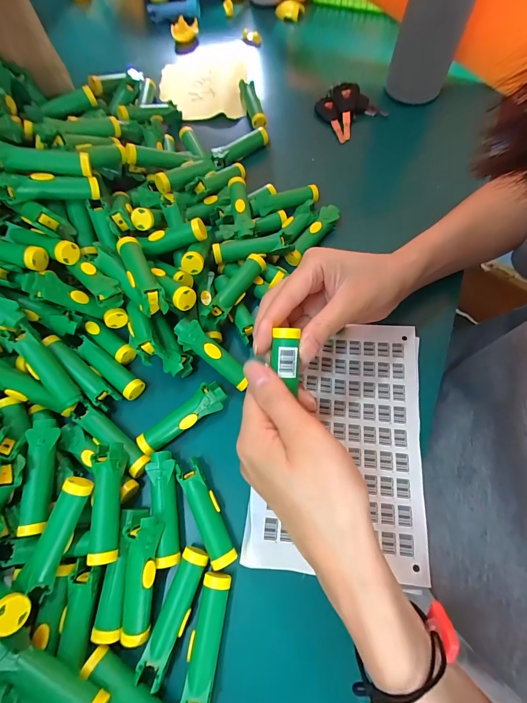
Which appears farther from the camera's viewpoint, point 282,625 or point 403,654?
point 282,625

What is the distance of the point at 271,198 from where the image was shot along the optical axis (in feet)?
1.183

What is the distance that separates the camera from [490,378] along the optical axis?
326 mm

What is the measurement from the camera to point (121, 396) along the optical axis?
29.3 centimetres

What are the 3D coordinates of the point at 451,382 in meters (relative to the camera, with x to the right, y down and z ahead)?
(0.221, 0.037, 0.391)

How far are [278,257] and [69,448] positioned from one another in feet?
0.853

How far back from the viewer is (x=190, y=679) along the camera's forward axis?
0.707ft

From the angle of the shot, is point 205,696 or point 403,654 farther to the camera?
point 205,696

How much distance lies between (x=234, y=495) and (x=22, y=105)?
467 mm

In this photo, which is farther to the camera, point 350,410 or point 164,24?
point 164,24

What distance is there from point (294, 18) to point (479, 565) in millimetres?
784

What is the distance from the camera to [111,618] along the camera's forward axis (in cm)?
22.9

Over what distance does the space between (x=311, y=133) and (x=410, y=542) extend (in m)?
0.492

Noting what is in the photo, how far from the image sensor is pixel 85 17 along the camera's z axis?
2.000 feet

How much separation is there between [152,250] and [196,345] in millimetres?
105

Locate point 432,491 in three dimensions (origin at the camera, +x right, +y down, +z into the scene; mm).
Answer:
(175, 145, 344)

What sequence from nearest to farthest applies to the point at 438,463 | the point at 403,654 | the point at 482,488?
the point at 403,654 < the point at 482,488 < the point at 438,463

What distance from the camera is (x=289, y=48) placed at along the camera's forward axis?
20.98 inches

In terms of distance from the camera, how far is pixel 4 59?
0.356 m

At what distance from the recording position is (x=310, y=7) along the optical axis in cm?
55.7

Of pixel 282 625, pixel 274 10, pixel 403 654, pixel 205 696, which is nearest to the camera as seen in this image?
pixel 403 654

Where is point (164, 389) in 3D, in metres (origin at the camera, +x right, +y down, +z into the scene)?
(-0.092, 0.035, 0.309)

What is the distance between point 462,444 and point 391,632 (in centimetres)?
23.8
